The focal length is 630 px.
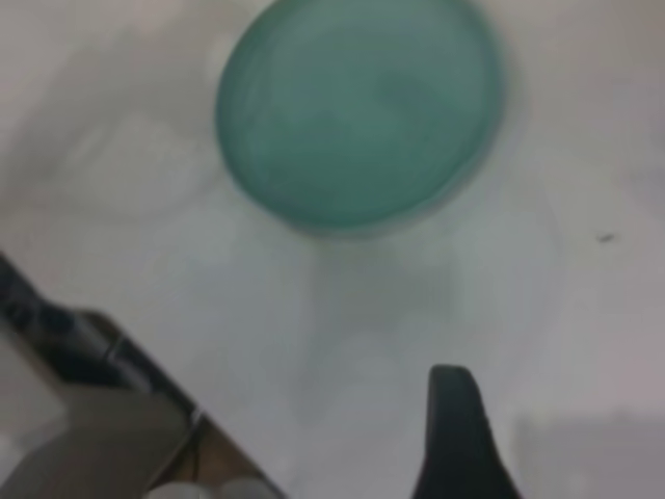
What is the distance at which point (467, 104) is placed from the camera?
0.408m

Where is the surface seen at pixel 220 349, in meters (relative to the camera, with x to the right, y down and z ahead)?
(-0.071, 0.064, 0.423)

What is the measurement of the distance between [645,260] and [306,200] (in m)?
0.207

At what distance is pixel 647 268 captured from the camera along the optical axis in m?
0.354

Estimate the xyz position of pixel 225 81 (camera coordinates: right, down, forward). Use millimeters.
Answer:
(-73, -125, 459)

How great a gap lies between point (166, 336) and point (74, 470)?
27.26 inches

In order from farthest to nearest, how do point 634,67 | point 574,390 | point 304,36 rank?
point 304,36 > point 634,67 > point 574,390

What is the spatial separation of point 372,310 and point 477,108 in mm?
145

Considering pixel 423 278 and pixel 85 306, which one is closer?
pixel 423 278

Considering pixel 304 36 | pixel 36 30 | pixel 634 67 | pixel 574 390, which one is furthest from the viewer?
pixel 36 30

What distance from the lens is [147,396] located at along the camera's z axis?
4.007 feet

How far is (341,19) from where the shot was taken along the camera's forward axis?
17.65 inches

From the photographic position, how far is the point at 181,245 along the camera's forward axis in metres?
0.456

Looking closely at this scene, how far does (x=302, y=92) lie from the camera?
0.448 m

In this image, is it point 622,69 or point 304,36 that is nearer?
point 622,69

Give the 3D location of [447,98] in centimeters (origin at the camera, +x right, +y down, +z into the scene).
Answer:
(7.8, -10.2, 41.4)

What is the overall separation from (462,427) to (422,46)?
0.371 meters

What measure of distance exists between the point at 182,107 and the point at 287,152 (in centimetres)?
10.8

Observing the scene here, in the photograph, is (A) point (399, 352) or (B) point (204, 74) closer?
(A) point (399, 352)

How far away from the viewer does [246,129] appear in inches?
17.84

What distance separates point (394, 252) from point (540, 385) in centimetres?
11.7

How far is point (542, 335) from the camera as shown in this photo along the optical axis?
0.361 meters

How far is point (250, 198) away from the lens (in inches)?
17.00
